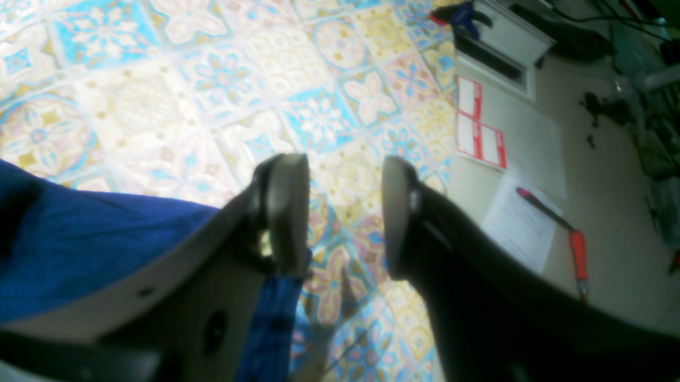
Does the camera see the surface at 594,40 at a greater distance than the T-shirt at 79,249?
Yes.
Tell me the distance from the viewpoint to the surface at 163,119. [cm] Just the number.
29.7
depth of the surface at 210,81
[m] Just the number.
0.327
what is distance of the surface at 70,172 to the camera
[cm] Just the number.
25.4
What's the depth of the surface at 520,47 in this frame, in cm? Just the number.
55.7
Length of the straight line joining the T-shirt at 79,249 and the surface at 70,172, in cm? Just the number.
7.0
